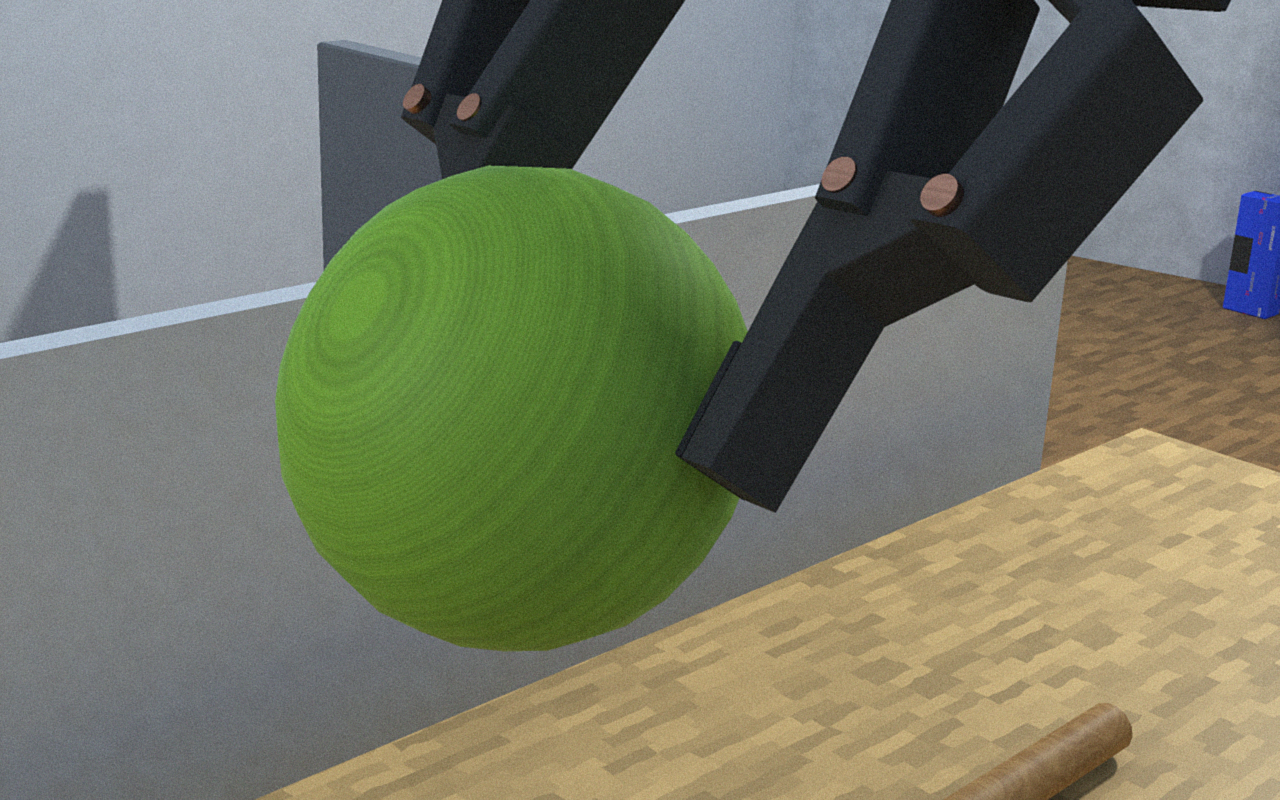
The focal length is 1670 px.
The surface at [99, 191] is how far from the camera, in centimeters?
Answer: about 279.2 centimeters
Need to know the nearer one: the surface at [233, 159] or the surface at [763, 343].
Answer: the surface at [763, 343]
Compare the depth of the surface at [1148, 659] and the surface at [983, 776]; which is closer to the camera?
Answer: the surface at [983, 776]
